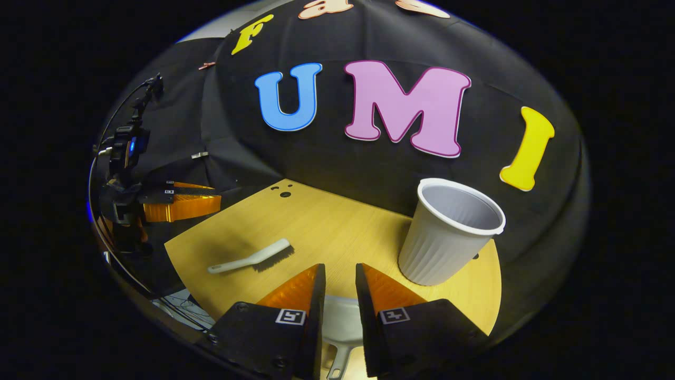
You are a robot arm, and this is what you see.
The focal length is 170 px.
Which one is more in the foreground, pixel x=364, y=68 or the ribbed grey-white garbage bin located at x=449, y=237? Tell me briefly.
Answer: Going with the ribbed grey-white garbage bin located at x=449, y=237.
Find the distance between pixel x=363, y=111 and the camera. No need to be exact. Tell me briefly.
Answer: Estimated at 0.46 meters.
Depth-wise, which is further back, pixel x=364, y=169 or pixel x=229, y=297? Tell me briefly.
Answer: Pixel x=364, y=169 is the more distant one.
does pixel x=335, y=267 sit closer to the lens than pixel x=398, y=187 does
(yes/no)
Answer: yes
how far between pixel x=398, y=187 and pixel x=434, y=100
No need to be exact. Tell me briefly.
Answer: Estimated: 0.36 meters.
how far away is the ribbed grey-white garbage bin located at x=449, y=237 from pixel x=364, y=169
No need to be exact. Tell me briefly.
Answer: 0.43 meters or so.
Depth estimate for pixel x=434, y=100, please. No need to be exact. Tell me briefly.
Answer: I'd say 0.33 meters.
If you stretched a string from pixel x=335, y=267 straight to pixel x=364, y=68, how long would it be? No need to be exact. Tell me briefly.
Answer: 0.65 meters
